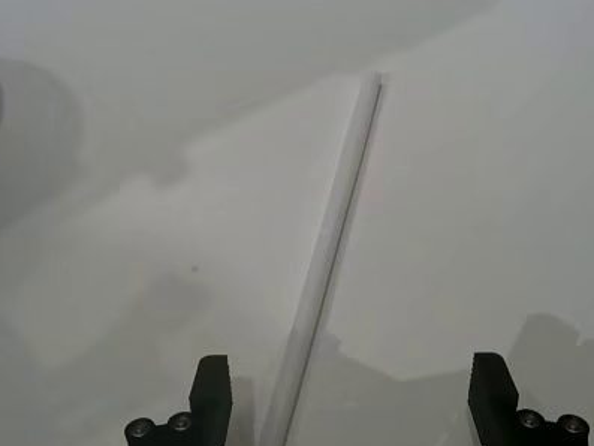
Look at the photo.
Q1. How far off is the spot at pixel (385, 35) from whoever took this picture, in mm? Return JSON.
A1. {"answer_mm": 286}

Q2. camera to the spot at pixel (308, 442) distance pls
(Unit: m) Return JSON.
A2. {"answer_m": 0.190}

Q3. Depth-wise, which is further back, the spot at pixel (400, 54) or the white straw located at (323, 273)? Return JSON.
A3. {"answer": "spot at pixel (400, 54)"}

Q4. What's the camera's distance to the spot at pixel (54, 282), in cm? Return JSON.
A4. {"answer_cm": 21.5}

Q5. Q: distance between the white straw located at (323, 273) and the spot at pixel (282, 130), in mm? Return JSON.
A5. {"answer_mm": 69}

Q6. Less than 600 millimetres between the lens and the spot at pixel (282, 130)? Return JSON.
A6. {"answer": true}

